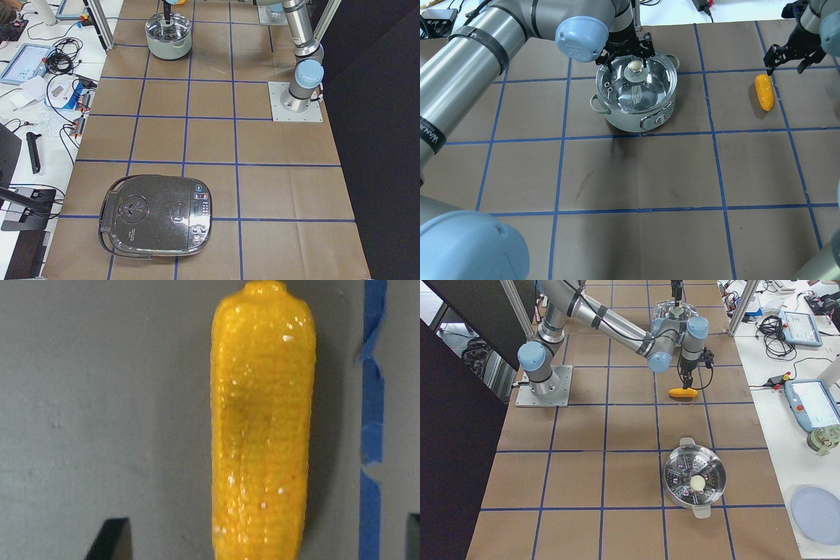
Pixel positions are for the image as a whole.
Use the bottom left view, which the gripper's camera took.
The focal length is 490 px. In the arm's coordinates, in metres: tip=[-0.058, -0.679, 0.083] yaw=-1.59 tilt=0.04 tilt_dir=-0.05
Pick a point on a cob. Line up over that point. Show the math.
Cob: at (262, 458)
Spot straight below the gripper: (261, 504)
Error right in the picture ≈ 0.001 m
Error up in the picture ≈ 0.018 m
Picture right, in the arm's axes = (cos(yaw), sin(yaw)) = (cos(-1.59), sin(-1.59)) = (-0.019, -1.000)
Picture up, in the arm's axes = (-sin(yaw), cos(yaw)) = (1.000, -0.019)
Move = error right × picture right + error up × picture up = 0.001 × (-0.019, -1.000) + 0.018 × (1.000, -0.019) = (0.018, -0.001) m
Target = tip + move = (-0.058, -0.679) + (0.018, -0.001) = (-0.040, -0.680) m
Length of the move = √(0.018² + (-0.001)²) = 0.018 m
Lined up before the move (within 0.02 m)? 0.018 < 0.02, so yes
